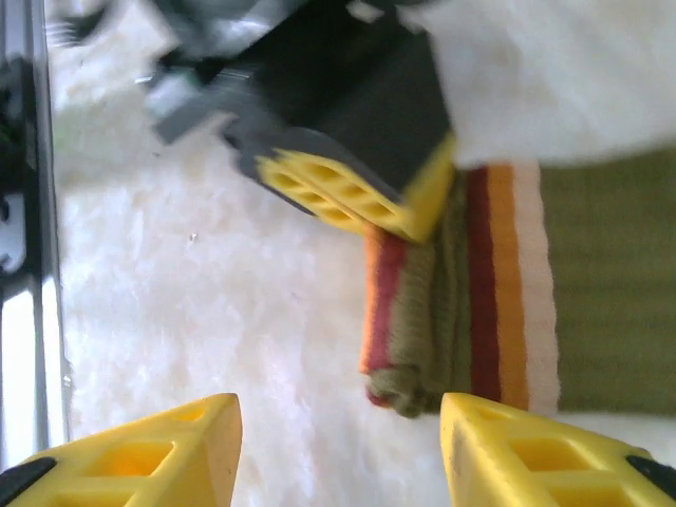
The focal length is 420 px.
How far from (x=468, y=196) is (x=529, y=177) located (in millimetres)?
25

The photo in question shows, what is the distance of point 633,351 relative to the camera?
5.27 inches

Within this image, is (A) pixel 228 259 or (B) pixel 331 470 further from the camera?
(A) pixel 228 259

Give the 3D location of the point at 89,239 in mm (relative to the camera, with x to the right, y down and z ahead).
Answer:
(-144, -11, 238)

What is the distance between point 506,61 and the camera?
190 millimetres

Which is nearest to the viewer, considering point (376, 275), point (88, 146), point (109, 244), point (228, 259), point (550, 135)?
point (376, 275)

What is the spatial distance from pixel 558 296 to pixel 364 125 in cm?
9.4

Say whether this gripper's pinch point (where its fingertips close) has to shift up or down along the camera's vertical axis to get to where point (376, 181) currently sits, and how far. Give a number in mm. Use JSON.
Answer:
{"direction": "up", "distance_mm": 57}

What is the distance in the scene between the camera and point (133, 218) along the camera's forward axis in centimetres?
23.2

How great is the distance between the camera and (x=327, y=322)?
0.176 meters

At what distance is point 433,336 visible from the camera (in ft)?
0.483

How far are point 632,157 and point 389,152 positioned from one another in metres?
0.106

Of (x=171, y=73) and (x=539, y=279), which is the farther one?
(x=539, y=279)

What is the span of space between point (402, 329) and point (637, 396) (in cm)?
7.7

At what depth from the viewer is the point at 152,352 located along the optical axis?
0.199m

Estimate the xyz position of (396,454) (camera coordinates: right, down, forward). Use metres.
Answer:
(0.021, 0.072, 0.150)

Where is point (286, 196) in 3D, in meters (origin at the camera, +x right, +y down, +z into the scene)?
(-0.019, -0.023, 0.155)

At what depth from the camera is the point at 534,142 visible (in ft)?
0.567

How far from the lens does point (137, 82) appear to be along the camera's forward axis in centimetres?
27.2

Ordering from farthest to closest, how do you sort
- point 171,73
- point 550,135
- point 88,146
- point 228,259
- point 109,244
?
point 88,146, point 109,244, point 228,259, point 550,135, point 171,73

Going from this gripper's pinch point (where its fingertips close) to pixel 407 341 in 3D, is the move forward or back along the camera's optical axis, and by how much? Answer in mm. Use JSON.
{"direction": "forward", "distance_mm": 43}

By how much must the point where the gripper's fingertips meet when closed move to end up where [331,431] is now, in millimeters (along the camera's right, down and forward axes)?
(-3, 32, 67)

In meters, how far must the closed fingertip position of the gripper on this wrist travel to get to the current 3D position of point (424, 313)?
0.061

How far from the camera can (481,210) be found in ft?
0.547

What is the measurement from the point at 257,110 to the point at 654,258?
0.140m

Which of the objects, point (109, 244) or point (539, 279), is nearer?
point (539, 279)

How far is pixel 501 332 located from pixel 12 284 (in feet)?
0.884
